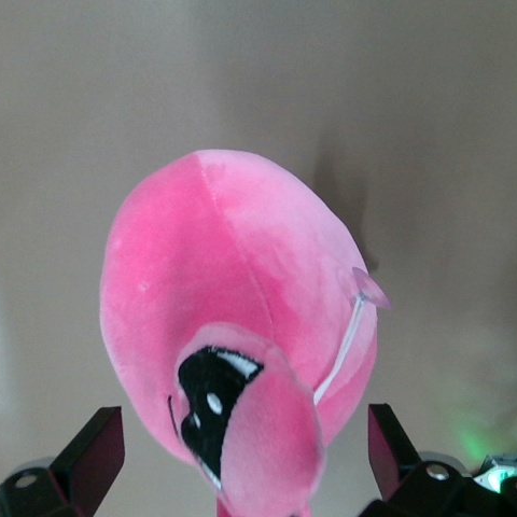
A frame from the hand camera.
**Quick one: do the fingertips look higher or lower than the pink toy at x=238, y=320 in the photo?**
lower

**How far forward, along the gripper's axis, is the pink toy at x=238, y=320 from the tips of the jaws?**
5.4 cm

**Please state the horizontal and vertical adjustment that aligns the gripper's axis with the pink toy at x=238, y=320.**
left: 0.6 cm / up: 2.3 cm

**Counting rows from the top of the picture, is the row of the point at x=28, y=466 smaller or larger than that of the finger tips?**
larger

